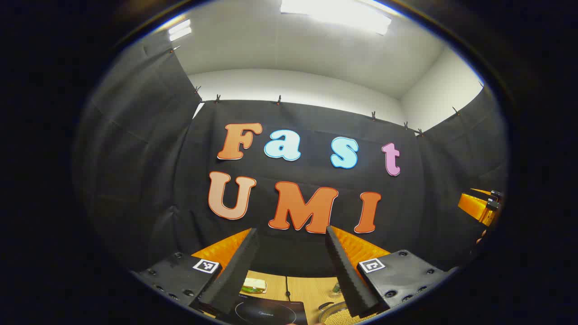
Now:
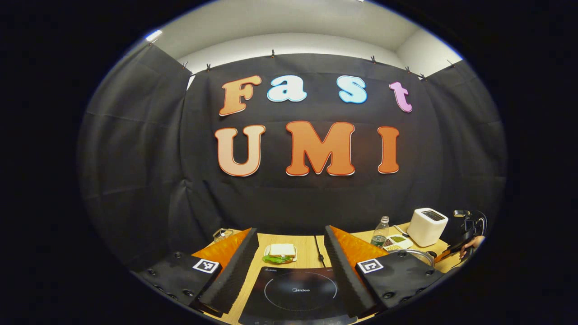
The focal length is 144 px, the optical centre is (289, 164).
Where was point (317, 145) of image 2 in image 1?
[300, 206]
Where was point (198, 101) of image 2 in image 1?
[201, 134]
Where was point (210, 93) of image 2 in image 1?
[213, 129]
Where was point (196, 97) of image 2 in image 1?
[200, 129]
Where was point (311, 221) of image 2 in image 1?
[284, 265]
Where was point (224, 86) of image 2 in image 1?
[227, 127]
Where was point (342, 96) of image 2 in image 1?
[333, 160]
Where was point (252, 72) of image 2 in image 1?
[255, 117]
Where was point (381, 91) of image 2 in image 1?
[372, 155]
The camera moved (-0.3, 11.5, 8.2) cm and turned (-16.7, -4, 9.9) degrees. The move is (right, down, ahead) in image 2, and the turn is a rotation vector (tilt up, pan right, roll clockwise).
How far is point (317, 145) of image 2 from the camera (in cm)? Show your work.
In image 1: (300, 206)
Lens distortion: too large to triangulate
Depth ~ 71.0 cm
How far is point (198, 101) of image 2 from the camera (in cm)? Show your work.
In image 1: (201, 134)
Lens distortion: too large to triangulate
Depth ~ 78.2 cm
